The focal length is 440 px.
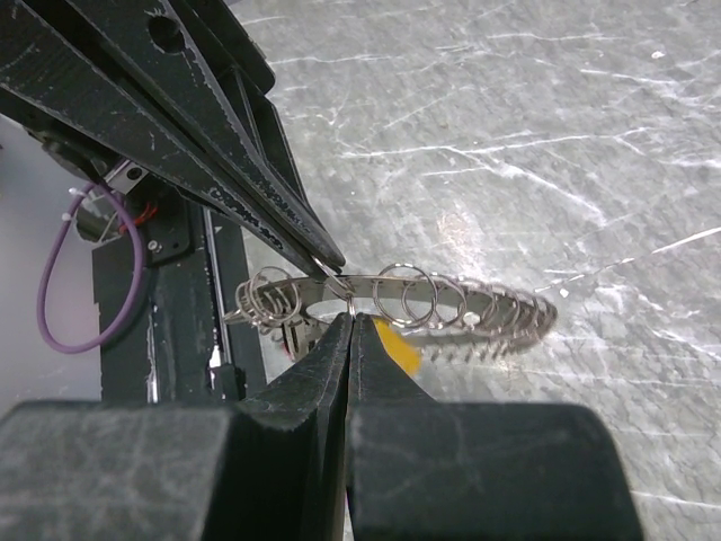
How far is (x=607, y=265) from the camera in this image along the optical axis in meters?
0.349

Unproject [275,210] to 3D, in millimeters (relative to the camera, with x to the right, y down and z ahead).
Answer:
(-28, -18, 134)

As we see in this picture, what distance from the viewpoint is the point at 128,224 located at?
444mm

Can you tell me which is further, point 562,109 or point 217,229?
point 217,229

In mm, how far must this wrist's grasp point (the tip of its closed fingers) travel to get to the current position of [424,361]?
217

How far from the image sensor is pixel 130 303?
0.414 m

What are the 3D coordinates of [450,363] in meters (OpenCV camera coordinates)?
(0.064, 0.075, 0.348)

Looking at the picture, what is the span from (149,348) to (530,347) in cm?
33.4

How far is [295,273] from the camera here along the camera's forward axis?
0.408 m

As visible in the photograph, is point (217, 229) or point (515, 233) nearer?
point (515, 233)

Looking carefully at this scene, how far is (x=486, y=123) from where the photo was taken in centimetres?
42.5

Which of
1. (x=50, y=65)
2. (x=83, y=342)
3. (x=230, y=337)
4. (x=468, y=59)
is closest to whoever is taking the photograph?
(x=50, y=65)

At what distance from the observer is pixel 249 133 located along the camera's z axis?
0.477ft

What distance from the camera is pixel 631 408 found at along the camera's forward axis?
30.8cm

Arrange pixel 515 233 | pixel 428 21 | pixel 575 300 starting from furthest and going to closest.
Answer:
1. pixel 428 21
2. pixel 515 233
3. pixel 575 300

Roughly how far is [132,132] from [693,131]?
0.436m

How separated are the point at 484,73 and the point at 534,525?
0.484 metres

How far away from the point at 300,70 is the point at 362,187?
0.187 meters

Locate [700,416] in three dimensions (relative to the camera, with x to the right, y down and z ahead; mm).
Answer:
(225, 101, 298)

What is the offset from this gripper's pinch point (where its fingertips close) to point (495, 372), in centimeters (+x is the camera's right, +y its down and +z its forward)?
(10.2, 6.1, 18.8)

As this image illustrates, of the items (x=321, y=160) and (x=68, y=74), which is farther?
(x=321, y=160)

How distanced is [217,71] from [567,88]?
1.232 feet

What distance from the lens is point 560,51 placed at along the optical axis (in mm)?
440

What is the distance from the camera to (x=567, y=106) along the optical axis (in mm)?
413

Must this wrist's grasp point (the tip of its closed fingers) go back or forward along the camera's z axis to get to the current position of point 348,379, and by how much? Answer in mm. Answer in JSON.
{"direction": "back", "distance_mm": 54}

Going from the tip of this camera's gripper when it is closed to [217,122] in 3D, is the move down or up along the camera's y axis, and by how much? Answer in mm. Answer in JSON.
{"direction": "up", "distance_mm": 59}

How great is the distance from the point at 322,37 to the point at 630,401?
0.488m
